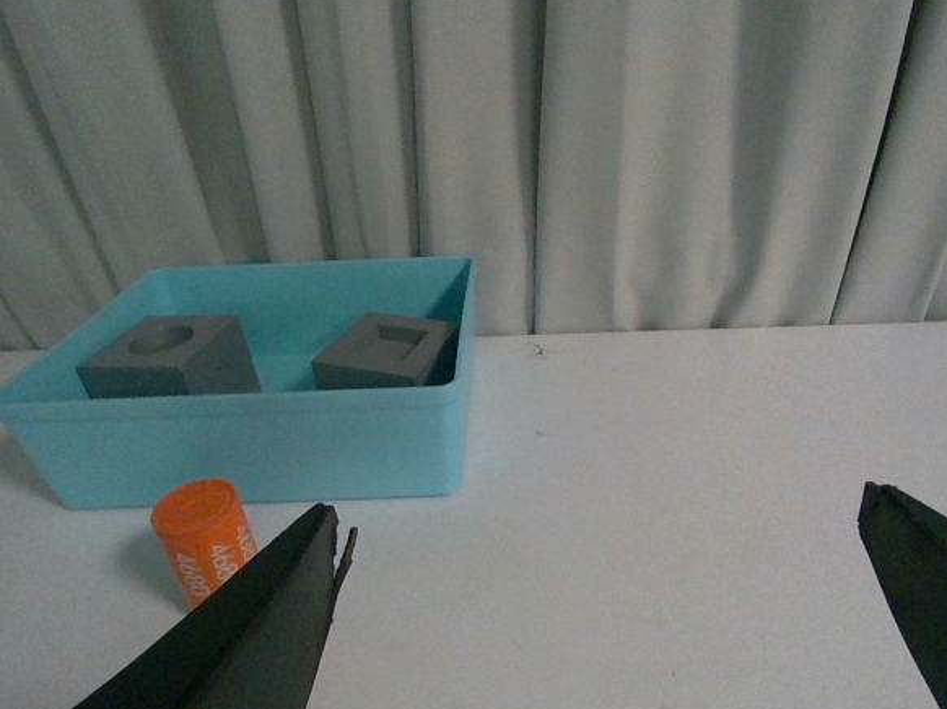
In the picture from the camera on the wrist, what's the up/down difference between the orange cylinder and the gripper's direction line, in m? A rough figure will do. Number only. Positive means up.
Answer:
-0.18
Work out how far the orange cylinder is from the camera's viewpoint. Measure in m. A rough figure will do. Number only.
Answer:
0.35
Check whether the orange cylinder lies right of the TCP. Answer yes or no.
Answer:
No.
